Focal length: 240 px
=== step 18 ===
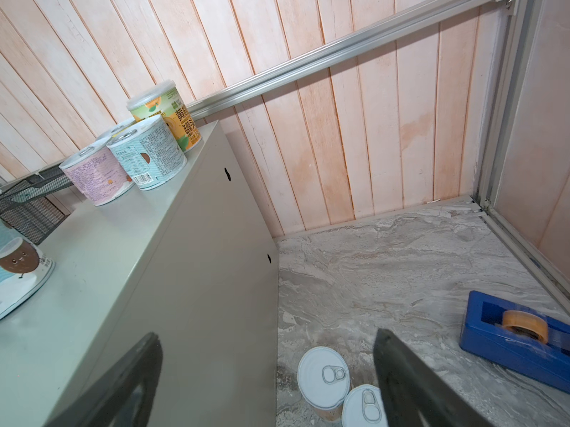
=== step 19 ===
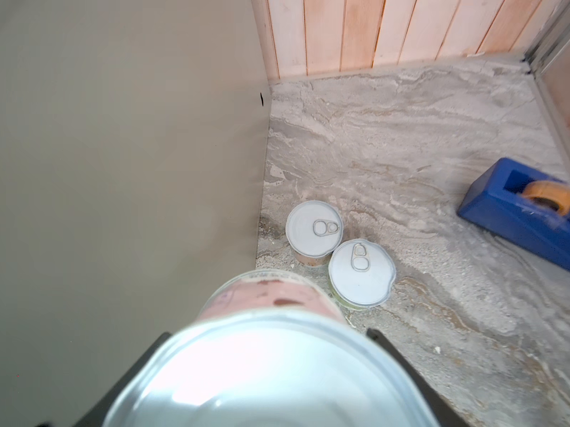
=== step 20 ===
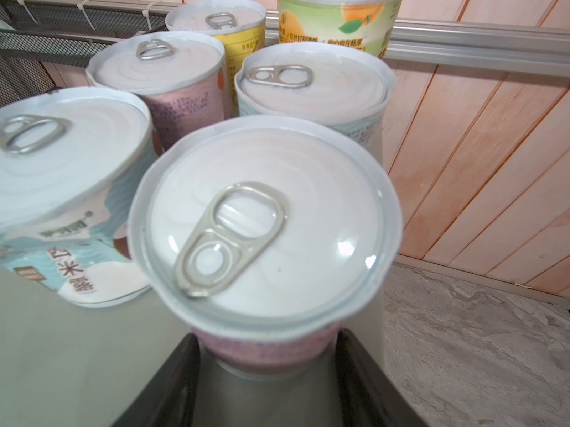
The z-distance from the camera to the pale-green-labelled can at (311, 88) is 11.1 cm.
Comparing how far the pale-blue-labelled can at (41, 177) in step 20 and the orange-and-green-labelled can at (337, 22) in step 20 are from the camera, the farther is the orange-and-green-labelled can.
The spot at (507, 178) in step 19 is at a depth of 31.2 cm.
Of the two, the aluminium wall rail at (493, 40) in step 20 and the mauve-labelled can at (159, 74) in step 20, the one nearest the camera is the mauve-labelled can.
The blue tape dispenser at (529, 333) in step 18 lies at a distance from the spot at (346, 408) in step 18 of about 24.1 cm.
